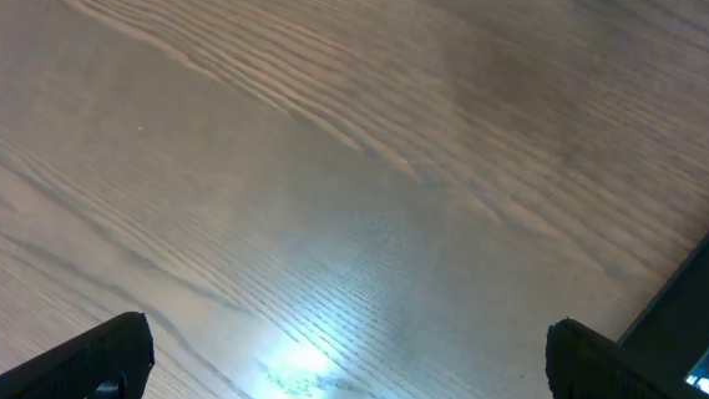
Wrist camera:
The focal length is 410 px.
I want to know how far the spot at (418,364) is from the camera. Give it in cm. Roughly 35.0 cm.
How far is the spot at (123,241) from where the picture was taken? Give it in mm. The camera is 408 mm from the spot at (123,241).
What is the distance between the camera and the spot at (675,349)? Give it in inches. Depth: 10.2 in.
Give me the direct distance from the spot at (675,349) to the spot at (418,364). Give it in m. Just about 0.182 m.
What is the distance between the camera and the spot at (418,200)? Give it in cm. I'd say 35.4 cm.
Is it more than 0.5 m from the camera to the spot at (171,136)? no
